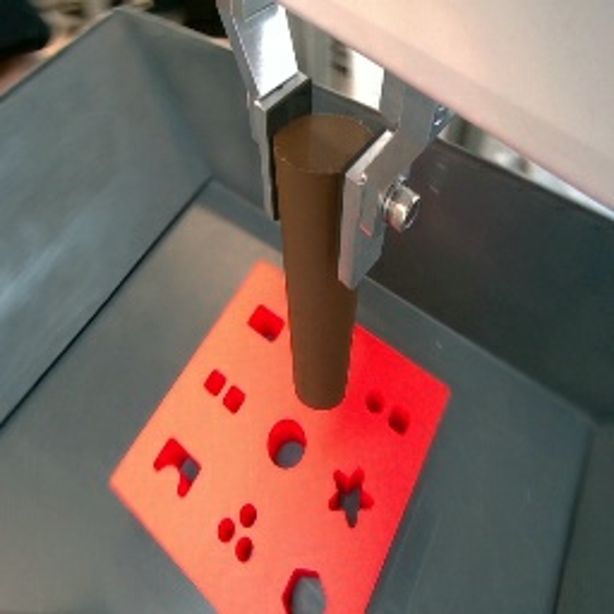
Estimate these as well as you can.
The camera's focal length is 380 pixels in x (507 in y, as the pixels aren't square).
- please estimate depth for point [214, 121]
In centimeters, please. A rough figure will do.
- 50 cm
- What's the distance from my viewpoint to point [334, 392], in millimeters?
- 220 mm
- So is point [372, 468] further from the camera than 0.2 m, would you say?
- yes
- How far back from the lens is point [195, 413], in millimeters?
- 357 mm
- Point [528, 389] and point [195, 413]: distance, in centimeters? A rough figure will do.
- 34 cm
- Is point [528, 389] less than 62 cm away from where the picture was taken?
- yes
